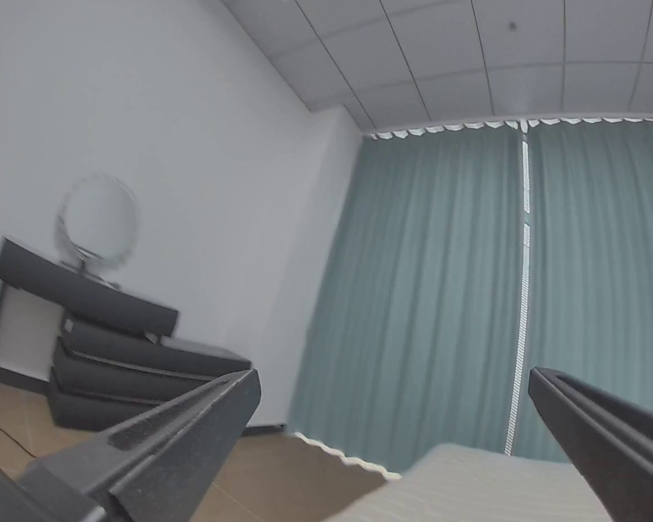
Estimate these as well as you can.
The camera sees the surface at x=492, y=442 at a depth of 57.2 in.
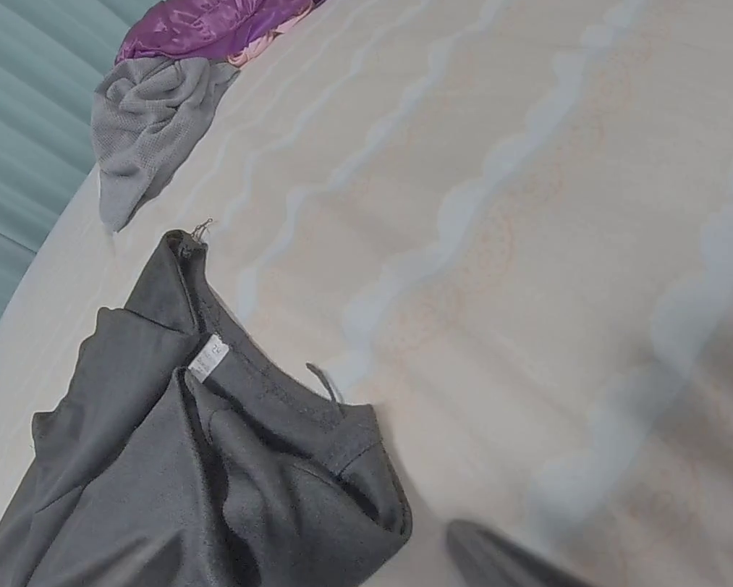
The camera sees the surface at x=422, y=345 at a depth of 4.6 in.
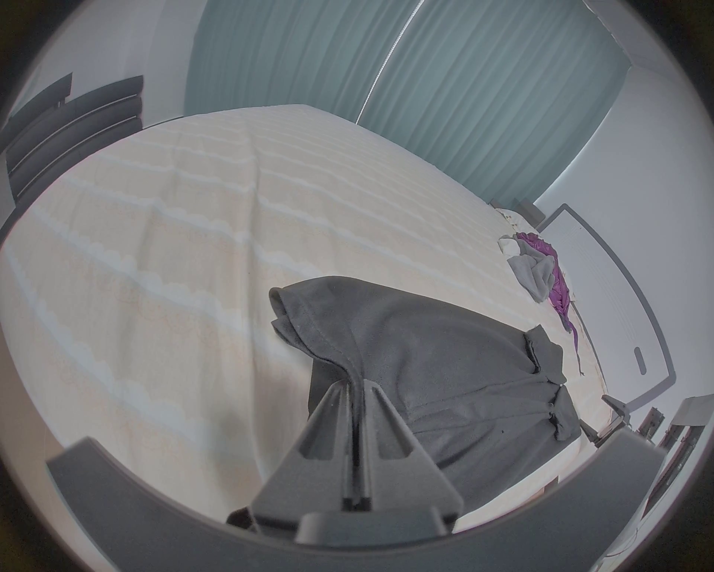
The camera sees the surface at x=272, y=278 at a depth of 6.1 in.
